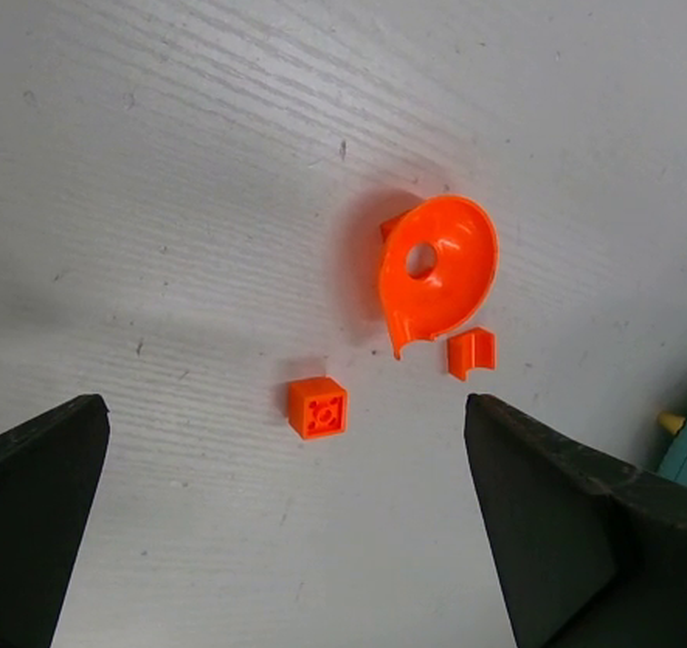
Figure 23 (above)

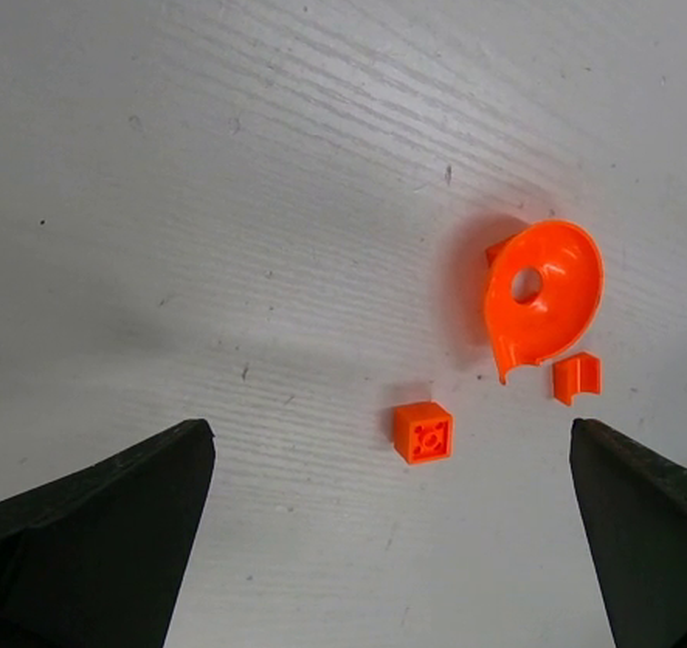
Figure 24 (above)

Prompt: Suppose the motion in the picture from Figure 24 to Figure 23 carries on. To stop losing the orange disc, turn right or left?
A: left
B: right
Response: A

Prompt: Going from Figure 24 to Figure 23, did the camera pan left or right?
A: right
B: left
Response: A

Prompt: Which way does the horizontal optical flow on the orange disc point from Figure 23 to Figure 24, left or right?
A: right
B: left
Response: A

